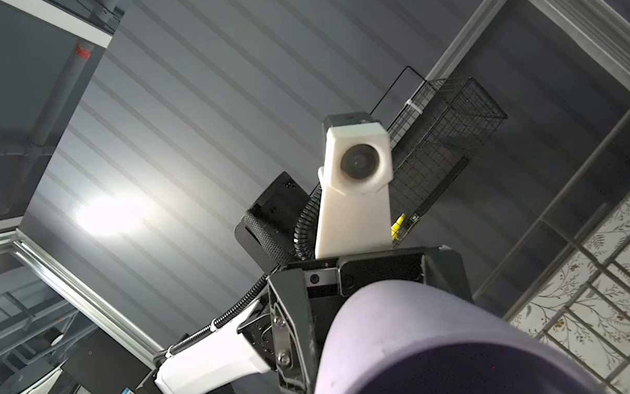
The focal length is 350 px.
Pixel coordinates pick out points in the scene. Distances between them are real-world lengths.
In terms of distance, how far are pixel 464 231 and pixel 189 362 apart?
0.553 meters

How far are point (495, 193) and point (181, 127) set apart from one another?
638 mm

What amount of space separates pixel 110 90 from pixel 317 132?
1.414 ft

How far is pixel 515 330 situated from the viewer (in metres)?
0.076

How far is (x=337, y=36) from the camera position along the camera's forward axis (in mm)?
681

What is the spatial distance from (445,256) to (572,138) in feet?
2.068

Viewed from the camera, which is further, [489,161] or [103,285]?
[103,285]

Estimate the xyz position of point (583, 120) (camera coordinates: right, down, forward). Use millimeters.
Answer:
(494, -127, 662)

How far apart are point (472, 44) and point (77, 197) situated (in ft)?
2.788

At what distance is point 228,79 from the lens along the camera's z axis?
2.313ft

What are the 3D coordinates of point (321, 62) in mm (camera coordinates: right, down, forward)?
(12, -235, 688)

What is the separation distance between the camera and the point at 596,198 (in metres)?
0.670

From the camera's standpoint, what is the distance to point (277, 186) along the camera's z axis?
276 mm

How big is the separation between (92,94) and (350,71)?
52.8 centimetres

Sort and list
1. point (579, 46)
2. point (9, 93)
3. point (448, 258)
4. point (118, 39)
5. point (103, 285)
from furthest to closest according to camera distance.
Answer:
1. point (9, 93)
2. point (103, 285)
3. point (118, 39)
4. point (579, 46)
5. point (448, 258)

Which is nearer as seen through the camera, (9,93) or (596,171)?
(596,171)

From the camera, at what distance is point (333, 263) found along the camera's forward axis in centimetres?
20.7

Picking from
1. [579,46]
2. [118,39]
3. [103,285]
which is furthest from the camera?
[103,285]

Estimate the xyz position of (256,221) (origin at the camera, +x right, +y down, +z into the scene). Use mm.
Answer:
(-46, 19, 270)

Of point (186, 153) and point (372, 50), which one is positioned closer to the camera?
point (372, 50)

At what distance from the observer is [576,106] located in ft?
2.169

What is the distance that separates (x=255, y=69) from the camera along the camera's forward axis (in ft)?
2.293

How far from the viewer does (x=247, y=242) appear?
293mm
